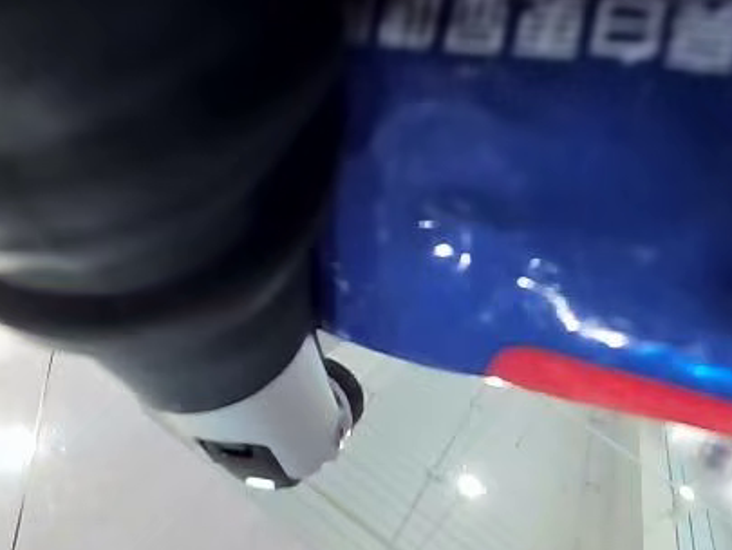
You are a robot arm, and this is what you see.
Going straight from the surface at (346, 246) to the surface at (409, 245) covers 9 millimeters.
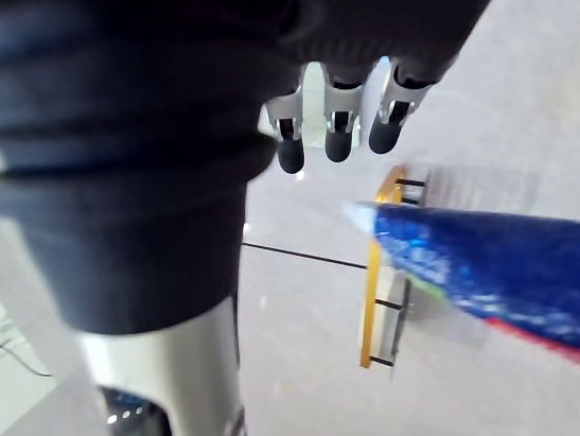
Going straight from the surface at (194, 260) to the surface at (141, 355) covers 23 millimeters.
